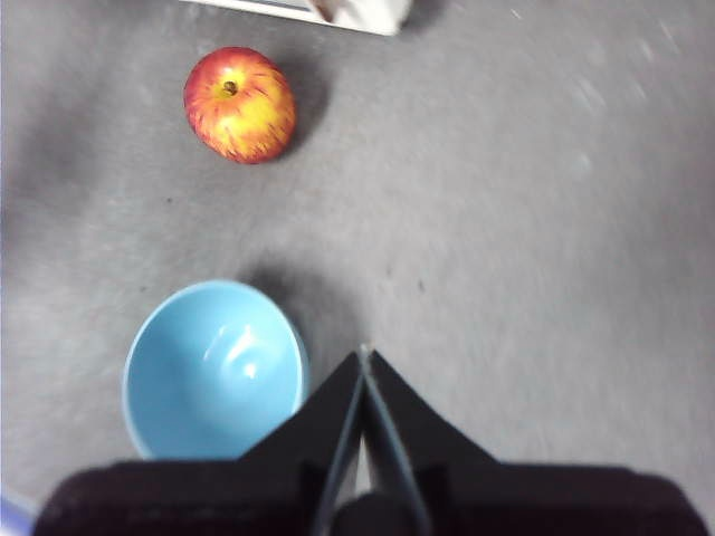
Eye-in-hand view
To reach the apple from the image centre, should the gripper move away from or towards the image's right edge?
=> Away from.
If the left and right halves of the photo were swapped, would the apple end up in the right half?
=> Yes.
